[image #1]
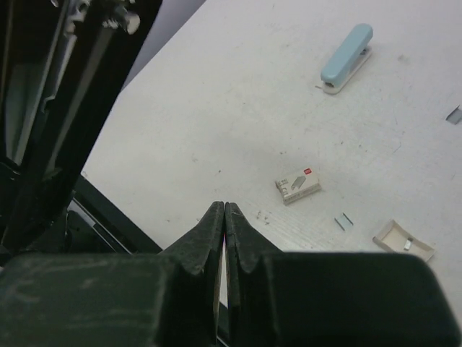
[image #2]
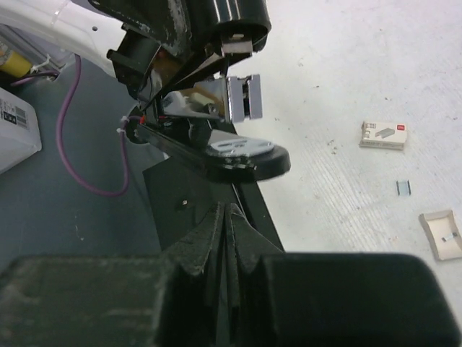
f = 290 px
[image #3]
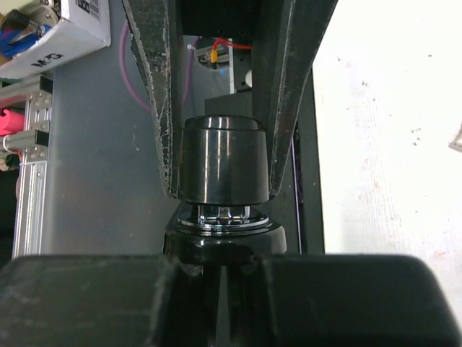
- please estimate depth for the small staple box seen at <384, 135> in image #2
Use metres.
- around 0.361 meters
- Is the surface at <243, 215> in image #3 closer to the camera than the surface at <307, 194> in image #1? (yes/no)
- yes
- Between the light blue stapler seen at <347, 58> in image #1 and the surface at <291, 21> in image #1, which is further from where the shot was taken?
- the surface at <291, 21> in image #1
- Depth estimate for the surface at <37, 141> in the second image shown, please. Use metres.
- around 0.577 meters
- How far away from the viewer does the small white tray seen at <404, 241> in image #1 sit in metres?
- around 0.313 meters
